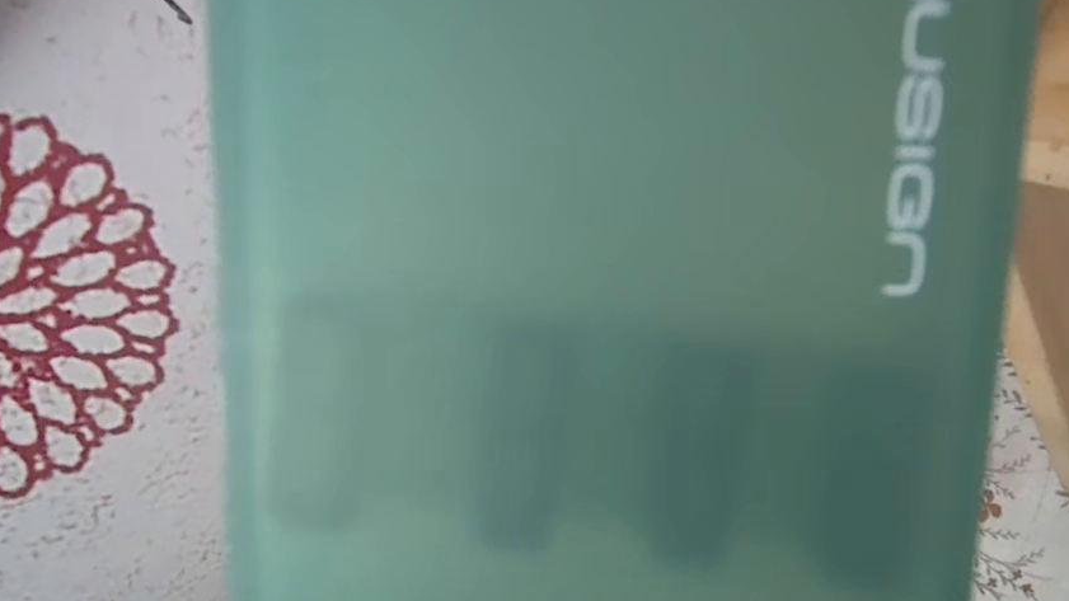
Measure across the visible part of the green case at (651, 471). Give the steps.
Actual size ≈ 7.2 cm
Opposite edges: (229, 471), (981, 471)
Size in pixels = 981 - 229 = 752 px
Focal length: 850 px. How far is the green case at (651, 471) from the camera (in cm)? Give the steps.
Depth = focal length · actual size / size in pixels = 850 · 7.2 / 752 = 8.1 cm
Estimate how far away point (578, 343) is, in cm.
7.9
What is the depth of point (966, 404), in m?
0.079
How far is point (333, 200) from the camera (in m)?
0.079
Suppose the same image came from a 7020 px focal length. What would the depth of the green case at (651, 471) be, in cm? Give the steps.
Depth = focal length · actual size / size in pixels = 7020 · 7.2 / 752 = 67.2 cm
